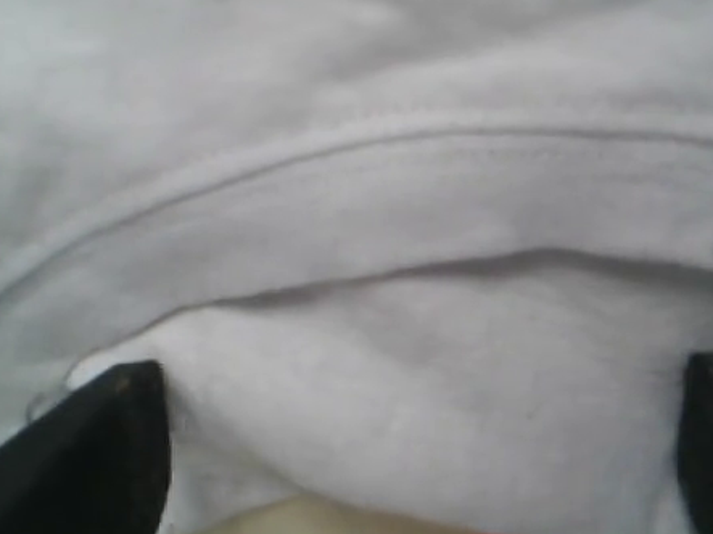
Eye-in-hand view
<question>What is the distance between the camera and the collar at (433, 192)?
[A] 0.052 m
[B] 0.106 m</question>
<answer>[B] 0.106 m</answer>
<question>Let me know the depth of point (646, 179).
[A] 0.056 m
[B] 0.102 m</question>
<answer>[B] 0.102 m</answer>
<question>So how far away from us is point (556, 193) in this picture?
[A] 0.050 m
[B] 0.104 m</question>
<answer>[B] 0.104 m</answer>
